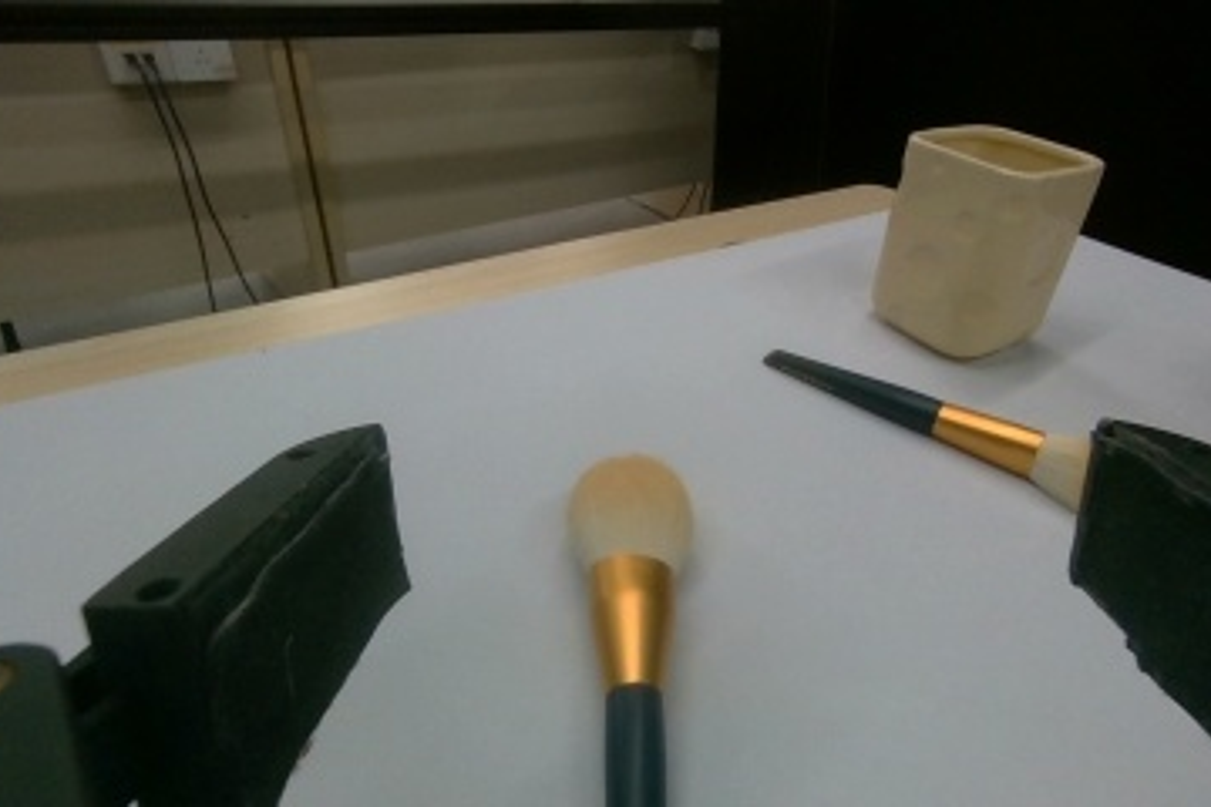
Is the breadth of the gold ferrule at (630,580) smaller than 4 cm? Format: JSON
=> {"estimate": true}
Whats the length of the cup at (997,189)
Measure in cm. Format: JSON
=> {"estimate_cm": 13.3}
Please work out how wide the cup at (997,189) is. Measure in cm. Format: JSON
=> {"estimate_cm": 9.5}
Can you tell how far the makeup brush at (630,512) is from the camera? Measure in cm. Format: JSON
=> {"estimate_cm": 24.8}
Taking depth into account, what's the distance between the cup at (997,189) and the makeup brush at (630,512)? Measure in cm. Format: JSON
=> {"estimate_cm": 24.7}
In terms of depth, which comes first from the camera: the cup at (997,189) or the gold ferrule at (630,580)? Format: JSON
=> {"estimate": "gold ferrule"}
